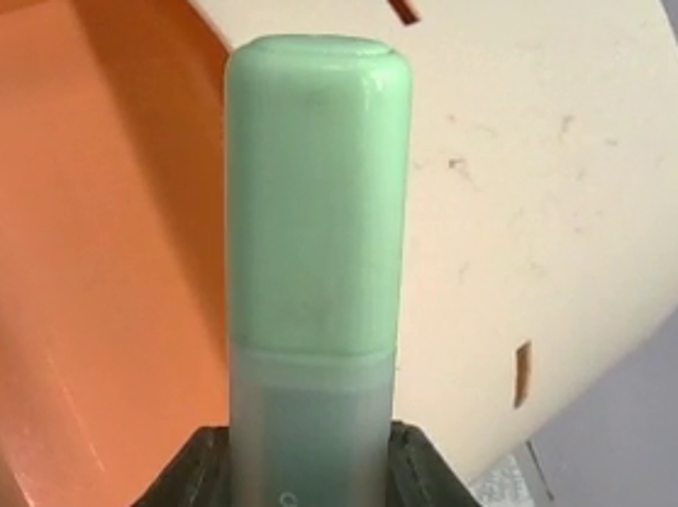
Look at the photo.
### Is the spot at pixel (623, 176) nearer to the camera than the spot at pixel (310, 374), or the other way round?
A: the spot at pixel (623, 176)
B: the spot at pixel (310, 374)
B

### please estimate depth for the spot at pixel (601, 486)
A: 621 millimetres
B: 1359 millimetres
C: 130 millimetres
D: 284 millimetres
A

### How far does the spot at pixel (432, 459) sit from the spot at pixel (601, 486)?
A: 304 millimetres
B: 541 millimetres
B

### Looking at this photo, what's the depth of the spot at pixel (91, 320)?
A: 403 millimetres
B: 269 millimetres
B

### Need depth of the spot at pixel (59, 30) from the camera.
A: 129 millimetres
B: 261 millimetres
B

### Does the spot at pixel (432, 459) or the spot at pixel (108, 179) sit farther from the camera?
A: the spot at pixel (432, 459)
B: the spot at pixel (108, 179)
B

